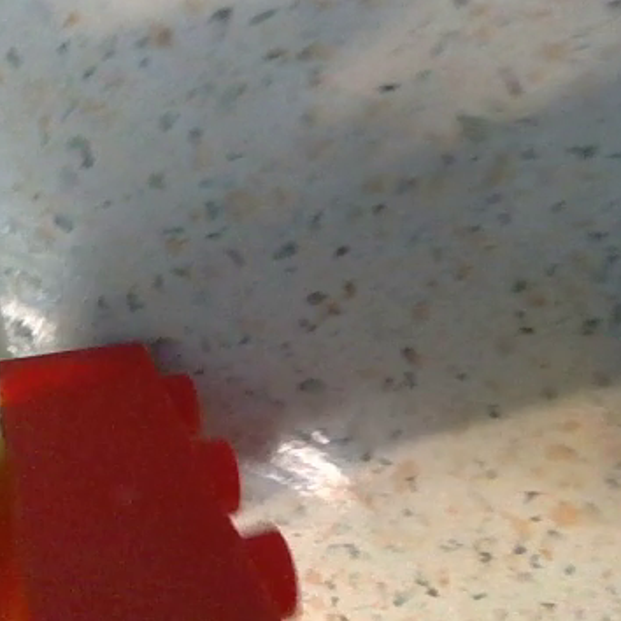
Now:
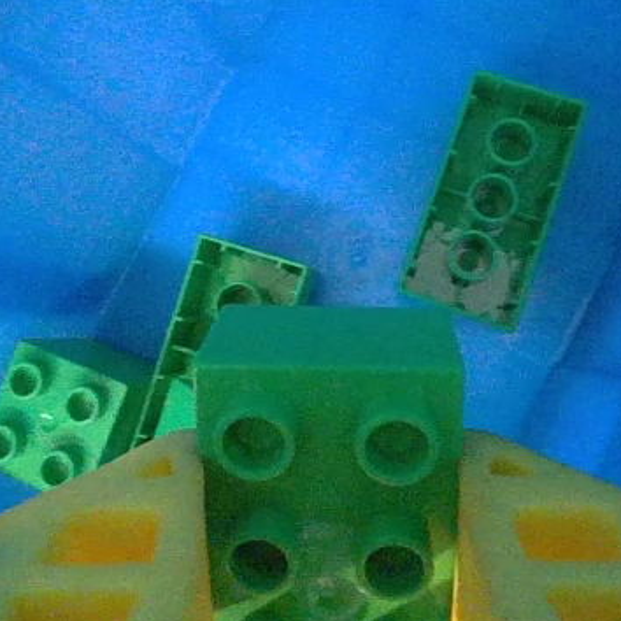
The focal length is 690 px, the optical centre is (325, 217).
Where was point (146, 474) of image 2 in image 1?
on the gripper
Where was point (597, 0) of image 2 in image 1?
out of view
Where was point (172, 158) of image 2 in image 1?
out of view
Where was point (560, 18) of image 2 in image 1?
out of view
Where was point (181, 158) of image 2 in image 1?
out of view
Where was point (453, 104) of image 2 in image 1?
out of view
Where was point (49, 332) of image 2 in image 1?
out of view
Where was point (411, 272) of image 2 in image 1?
out of view
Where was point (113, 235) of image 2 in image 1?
out of view
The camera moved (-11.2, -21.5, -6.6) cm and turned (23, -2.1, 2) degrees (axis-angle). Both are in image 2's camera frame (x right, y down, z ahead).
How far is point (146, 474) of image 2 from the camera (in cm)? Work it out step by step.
Match in image 1: it moves with the camera, so can't triangulate
Depth by eye ≈ 7.8 cm
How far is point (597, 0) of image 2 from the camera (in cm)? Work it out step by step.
Match in image 1: out of view, so can't triangulate
Depth by eye ≈ 20.2 cm
